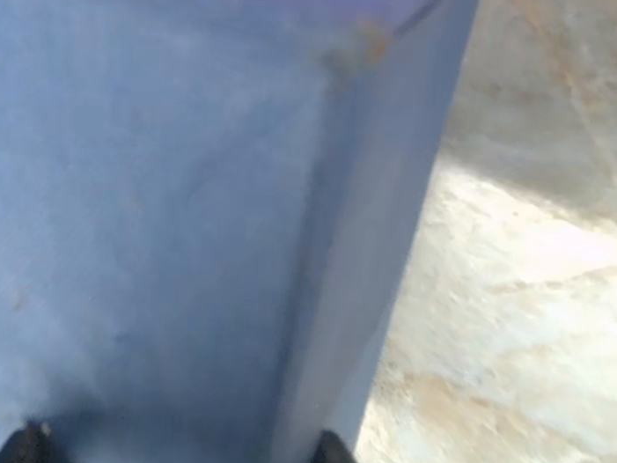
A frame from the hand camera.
**Question:** How distant is point (299, 460) from the box at (55, 110)?
A: 10.4 centimetres B: 1.1 centimetres C: 2.4 centimetres D: 5.0 centimetres
**Answer:** D: 5.0 centimetres

**Question:** Can you tell how much farther the camera is from point (459, 217) than from the box at (55, 110)?
A: 13.2 centimetres B: 19.3 centimetres C: 6.2 centimetres D: 9.0 centimetres
**Answer:** D: 9.0 centimetres

**Question:** Where along the depth axis is point (457, 111), counting from the camera?
A: 13.9 centimetres B: 29.3 centimetres
**Answer:** A: 13.9 centimetres

**Question:** Need the closer of point (299, 460) and point (407, 388) to the camera.
A: point (407, 388) B: point (299, 460)
**Answer:** B: point (299, 460)

